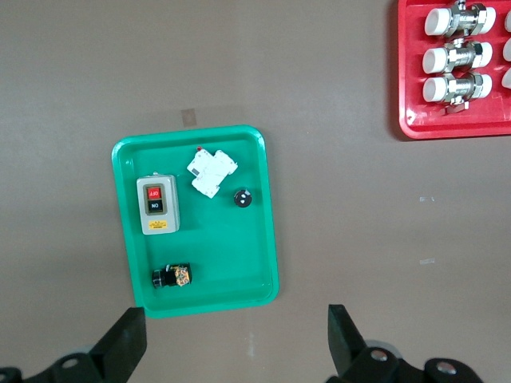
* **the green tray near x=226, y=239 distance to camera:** 23.0 inches
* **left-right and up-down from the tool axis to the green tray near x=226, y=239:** left: 2.0 inches; down: 2.3 inches
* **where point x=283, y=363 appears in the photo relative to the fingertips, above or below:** below
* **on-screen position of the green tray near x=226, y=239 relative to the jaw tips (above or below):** above
